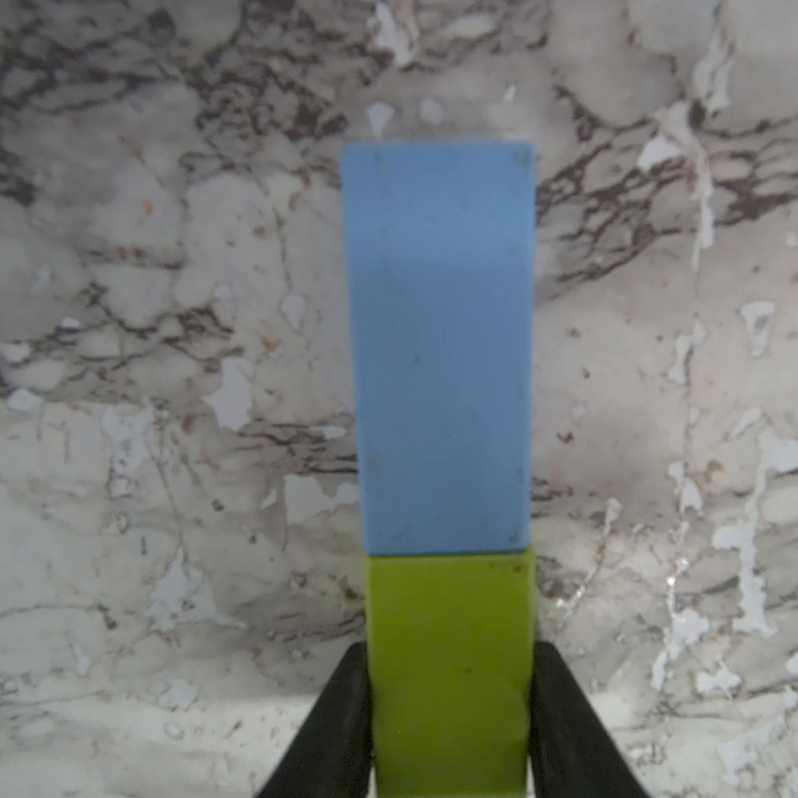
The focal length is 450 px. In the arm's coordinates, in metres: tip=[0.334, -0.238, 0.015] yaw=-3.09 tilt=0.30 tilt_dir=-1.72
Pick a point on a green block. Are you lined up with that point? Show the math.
Green block: at (450, 657)
Going straight down, the gripper lands at: (446, 660)
Gap right in the image ≈ 0.000 m
Gap up in the image ≈ 0.012 m
Image right, in the arm's axes = (cos(yaw), sin(yaw)) = (cos(-3.09), sin(-3.09)) = (-0.999, -0.052)
Image up, in the arm's axes = (-sin(yaw), cos(yaw)) = (0.052, -0.999)
Move = gap right × image right + gap up × image up = 0.000 × (-0.999, -0.052) + 0.012 × (0.052, -0.999) = (0.001, -0.012) m
Goal = tip + move = (0.334, -0.238) + (0.001, -0.012) = (0.335, -0.250) m
Length of the move = √(0.001² + (-0.012)²) = 0.012 m
Lined up (within 0.02 m)? 0.012 < 0.02, so yes
